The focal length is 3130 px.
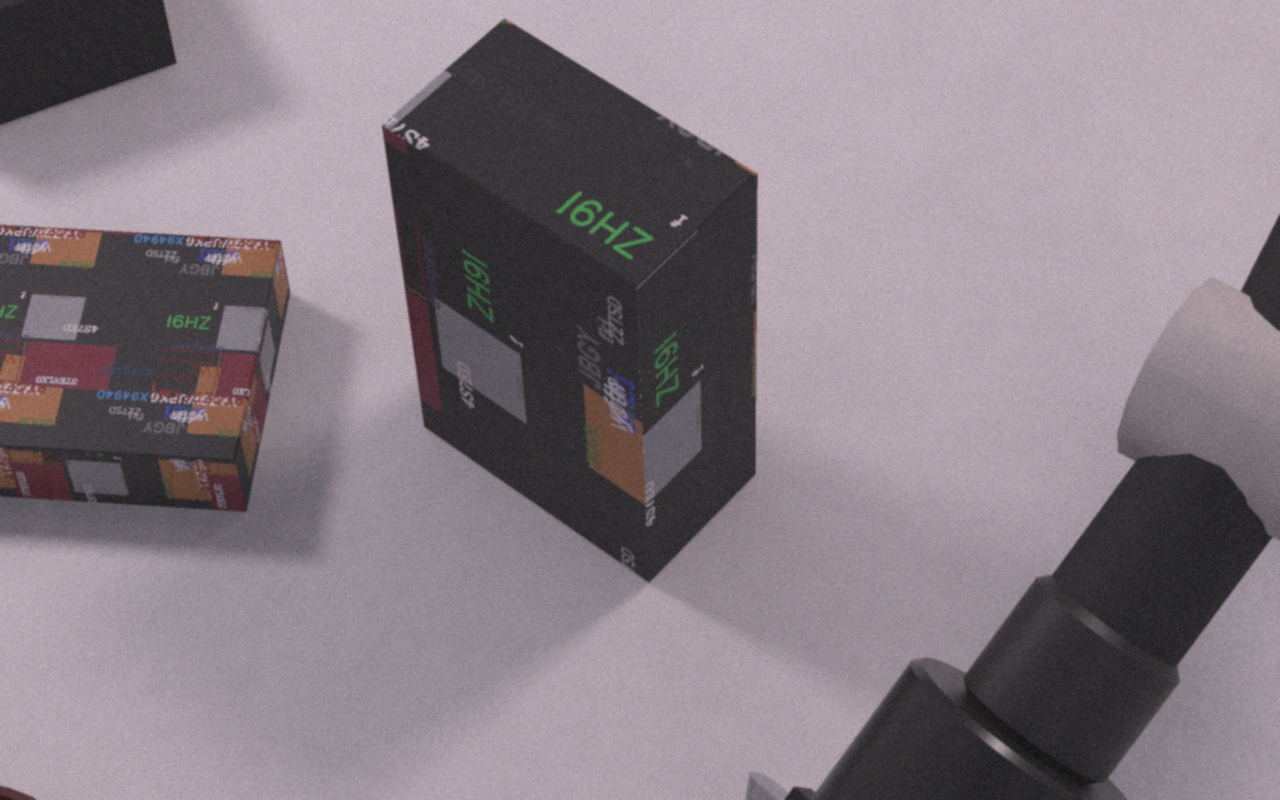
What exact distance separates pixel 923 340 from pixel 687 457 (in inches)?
5.26

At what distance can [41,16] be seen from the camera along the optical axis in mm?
1185

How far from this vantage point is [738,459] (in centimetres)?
109.2

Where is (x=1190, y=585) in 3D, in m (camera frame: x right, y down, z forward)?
(0.149, 0.050, 0.849)

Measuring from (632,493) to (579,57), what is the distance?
24.9 centimetres

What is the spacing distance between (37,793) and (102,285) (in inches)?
7.58

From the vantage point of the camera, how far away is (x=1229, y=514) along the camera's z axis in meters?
0.844

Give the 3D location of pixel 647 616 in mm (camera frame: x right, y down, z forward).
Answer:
(3, 75, 1080)

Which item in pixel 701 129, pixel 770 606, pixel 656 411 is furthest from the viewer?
pixel 701 129

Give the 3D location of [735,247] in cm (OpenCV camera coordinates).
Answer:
(3.0, -4.8, 99.5)

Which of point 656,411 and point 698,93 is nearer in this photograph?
point 656,411

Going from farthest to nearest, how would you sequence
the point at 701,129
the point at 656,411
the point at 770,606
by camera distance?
the point at 701,129 → the point at 770,606 → the point at 656,411

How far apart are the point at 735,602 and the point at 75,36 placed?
34.6cm

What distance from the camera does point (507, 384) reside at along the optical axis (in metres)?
1.058

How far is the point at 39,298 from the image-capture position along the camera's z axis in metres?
1.128

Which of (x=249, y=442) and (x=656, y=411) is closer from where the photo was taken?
(x=656, y=411)

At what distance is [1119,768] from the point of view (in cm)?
104.0

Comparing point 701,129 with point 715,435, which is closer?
point 715,435

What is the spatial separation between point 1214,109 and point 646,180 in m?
0.322

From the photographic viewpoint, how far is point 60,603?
1.089 meters

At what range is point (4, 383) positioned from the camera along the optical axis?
3.627ft

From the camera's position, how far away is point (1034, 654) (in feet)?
2.805

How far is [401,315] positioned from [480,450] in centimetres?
7.8
